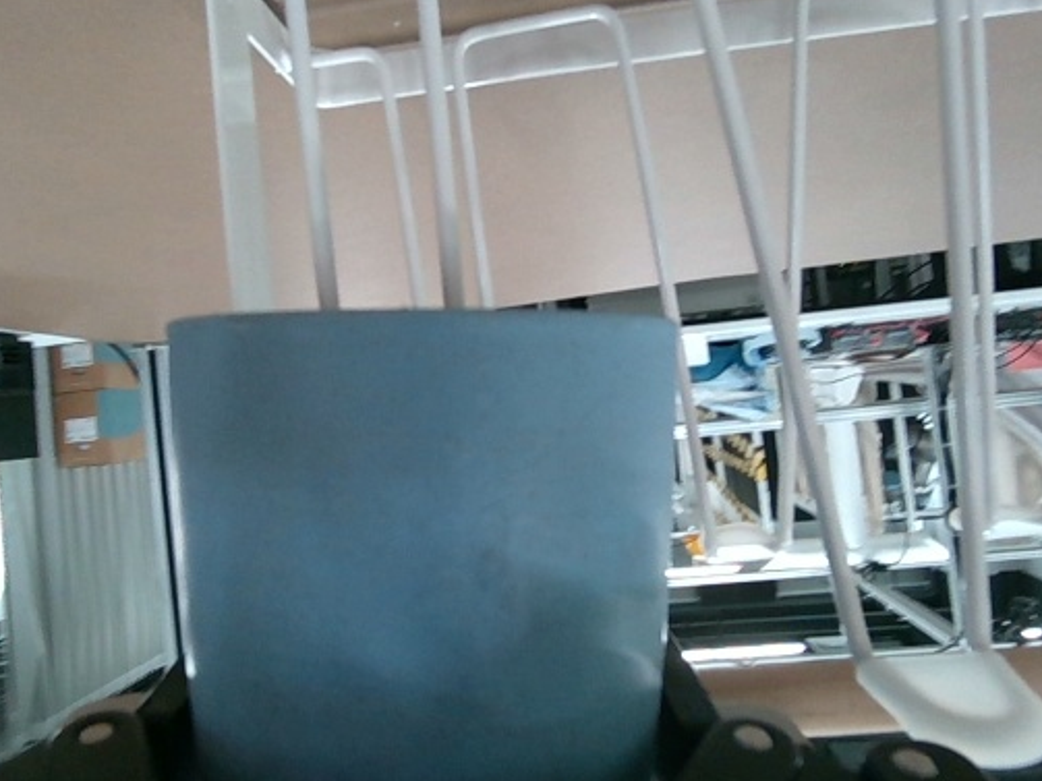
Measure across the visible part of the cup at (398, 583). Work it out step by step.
Actual size ~ 6.2 cm
Opposite edges: (185, 583), (666, 583)
Size in the image = 666 - 185 = 481 px
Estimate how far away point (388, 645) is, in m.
0.088
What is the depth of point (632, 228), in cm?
52.4
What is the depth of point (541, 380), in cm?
8.7
